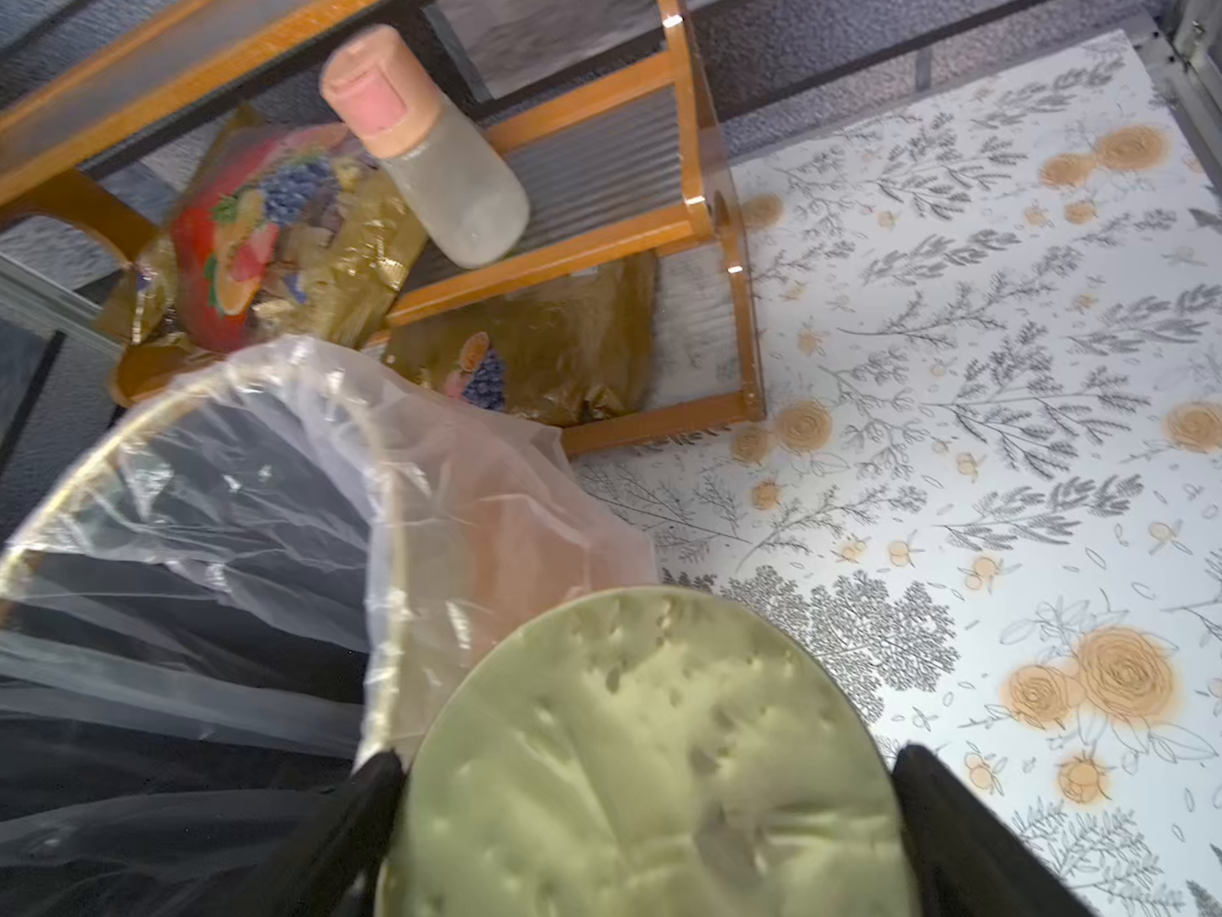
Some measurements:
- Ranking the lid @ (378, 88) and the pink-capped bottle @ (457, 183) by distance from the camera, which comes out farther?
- The pink-capped bottle is further away.
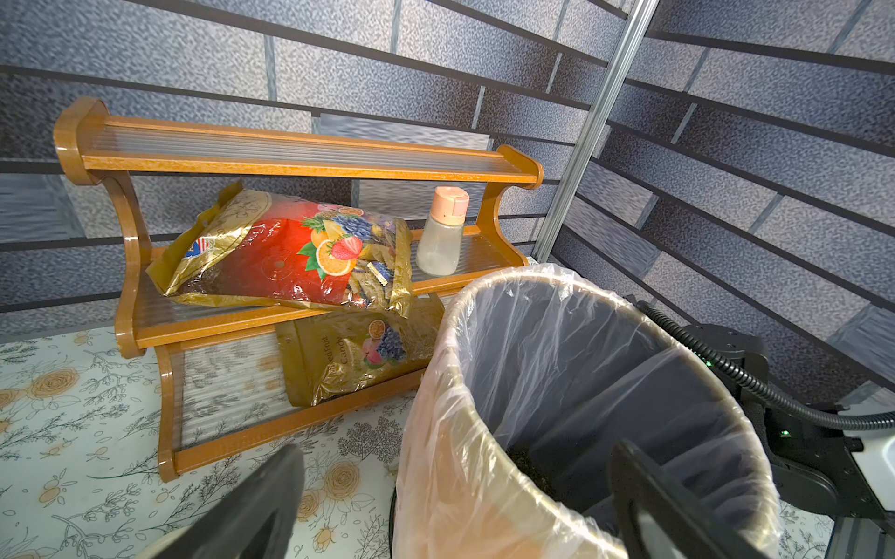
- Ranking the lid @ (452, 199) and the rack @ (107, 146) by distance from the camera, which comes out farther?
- The lid is further away.
